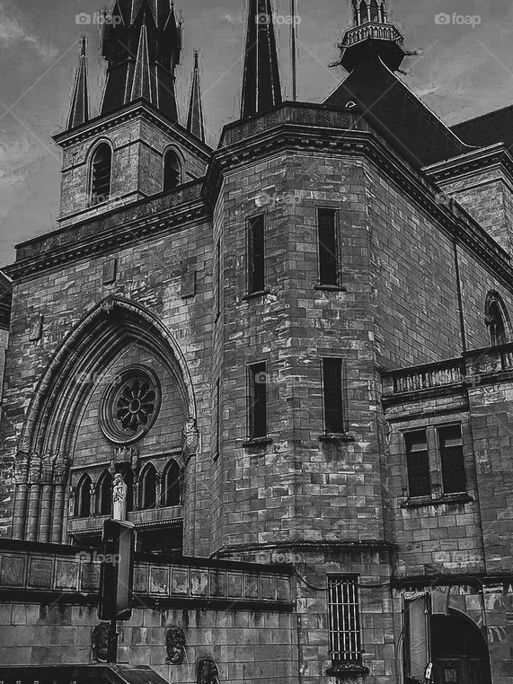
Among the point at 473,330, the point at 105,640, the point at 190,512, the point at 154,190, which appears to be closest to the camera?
the point at 105,640

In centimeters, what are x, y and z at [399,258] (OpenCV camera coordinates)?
(385, -225, 2230)

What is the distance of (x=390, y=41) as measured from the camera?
143ft

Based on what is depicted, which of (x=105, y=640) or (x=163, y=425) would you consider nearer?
(x=105, y=640)

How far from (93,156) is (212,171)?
1552 centimetres

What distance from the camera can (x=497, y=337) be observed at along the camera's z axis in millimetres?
29086

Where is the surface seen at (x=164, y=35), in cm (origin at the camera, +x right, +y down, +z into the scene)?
(-445, -1493, 4008)

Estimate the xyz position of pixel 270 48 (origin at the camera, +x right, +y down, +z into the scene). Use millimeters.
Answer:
(620, -12630, 35441)

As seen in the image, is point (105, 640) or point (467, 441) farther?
point (467, 441)

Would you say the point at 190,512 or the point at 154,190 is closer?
the point at 190,512

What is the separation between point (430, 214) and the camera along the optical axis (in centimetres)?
2478

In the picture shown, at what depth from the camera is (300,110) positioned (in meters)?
21.2

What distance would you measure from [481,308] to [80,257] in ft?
43.9

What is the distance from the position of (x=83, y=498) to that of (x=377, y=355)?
11.2 m

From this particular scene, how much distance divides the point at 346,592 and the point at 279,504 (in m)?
2.37

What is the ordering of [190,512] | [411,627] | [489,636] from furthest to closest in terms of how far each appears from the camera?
1. [190,512]
2. [489,636]
3. [411,627]

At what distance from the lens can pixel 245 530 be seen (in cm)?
1860

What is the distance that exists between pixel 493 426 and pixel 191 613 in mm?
7650

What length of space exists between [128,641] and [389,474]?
306 inches

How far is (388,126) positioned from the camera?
3669 cm

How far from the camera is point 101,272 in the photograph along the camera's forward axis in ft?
87.3

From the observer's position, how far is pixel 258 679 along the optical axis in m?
16.4

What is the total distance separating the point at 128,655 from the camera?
13.7m
